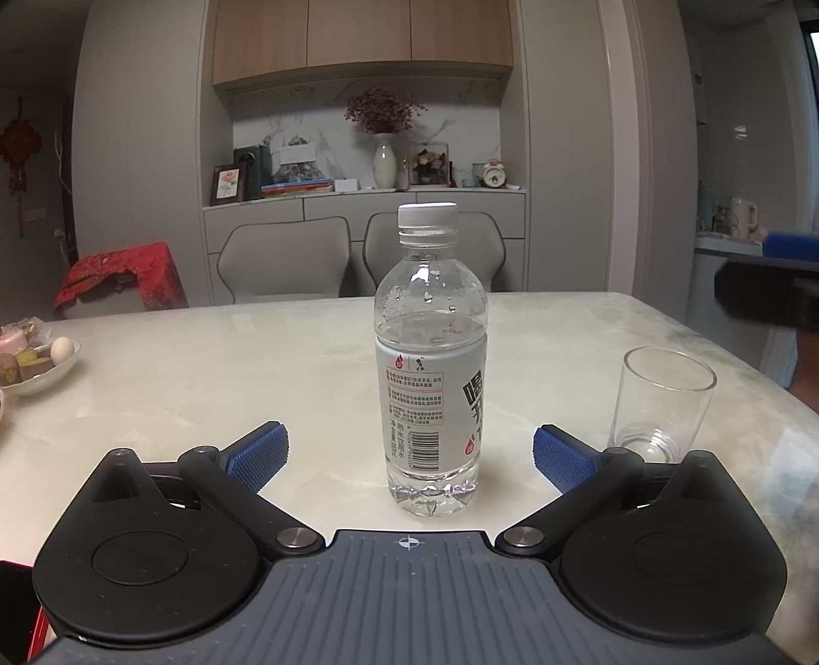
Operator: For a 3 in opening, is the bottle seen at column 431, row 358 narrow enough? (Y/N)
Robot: Y
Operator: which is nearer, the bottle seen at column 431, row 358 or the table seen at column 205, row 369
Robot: The bottle
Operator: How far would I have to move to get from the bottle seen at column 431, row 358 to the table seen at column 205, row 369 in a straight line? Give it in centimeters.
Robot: Approx. 36.5 cm
